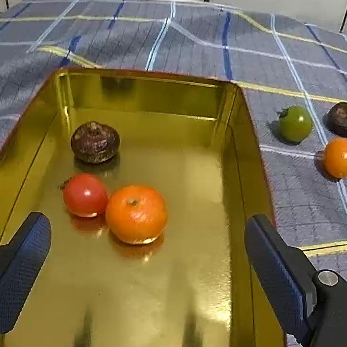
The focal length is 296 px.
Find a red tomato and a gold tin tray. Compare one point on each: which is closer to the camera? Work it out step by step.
Red tomato: pixel (85, 194), depth ≈ 19.2 cm
Gold tin tray: pixel (246, 157), depth ≈ 22.2 cm
Compare the depths: 19.2 < 22.2
Closer: red tomato
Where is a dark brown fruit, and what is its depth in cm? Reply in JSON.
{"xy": [95, 142], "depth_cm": 23.3}
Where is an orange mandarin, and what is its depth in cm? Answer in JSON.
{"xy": [137, 214], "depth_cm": 17.7}
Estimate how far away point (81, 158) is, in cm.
23.8
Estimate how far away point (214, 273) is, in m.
0.180
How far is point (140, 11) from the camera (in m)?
0.527
